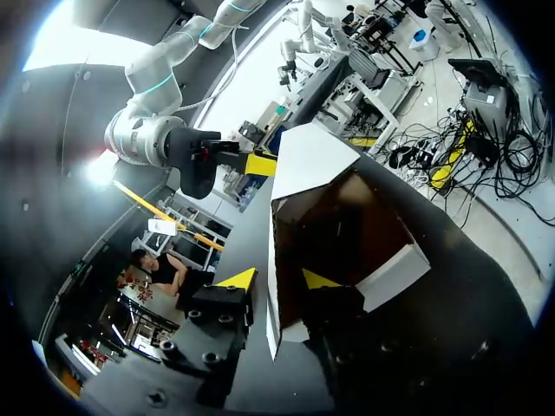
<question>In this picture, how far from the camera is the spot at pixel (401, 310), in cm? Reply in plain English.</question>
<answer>The range from the camera to the spot at pixel (401, 310) is 8.6 cm.</answer>
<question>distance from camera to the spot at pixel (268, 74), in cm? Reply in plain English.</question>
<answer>The spot at pixel (268, 74) appears at a camera distance of 382.9 cm.</answer>
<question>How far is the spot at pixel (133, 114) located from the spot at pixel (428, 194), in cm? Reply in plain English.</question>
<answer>The vector from the spot at pixel (133, 114) to the spot at pixel (428, 194) has a length of 124.5 cm.</answer>
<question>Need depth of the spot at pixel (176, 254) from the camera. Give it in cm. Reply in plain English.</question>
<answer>Measured from the camera, the spot at pixel (176, 254) is 281.3 cm away.</answer>
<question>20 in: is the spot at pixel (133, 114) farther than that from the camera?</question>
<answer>no</answer>
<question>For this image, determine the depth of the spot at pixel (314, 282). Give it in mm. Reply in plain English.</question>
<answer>Looking through the camera, the spot at pixel (314, 282) is about 92 mm away.</answer>
